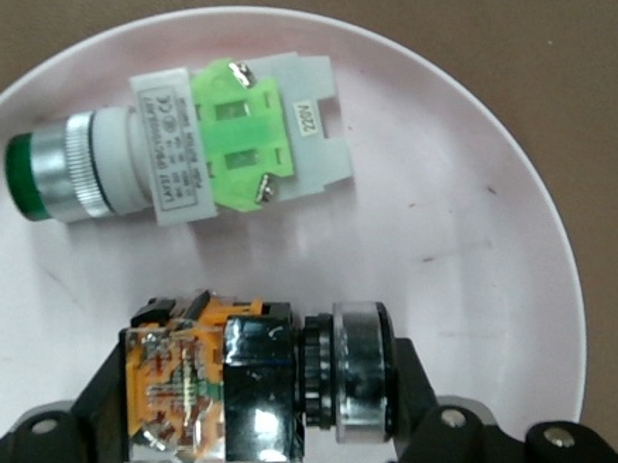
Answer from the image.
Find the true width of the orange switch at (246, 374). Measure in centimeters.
Roughly 3.9 cm
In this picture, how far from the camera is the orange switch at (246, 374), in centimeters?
Roughly 13.1 cm
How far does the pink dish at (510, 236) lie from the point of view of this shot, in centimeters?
Roughly 15.8 cm
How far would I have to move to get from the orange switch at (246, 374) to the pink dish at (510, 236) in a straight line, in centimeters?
Roughly 8.4 cm
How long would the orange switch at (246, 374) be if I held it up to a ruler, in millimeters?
Roughly 66 mm
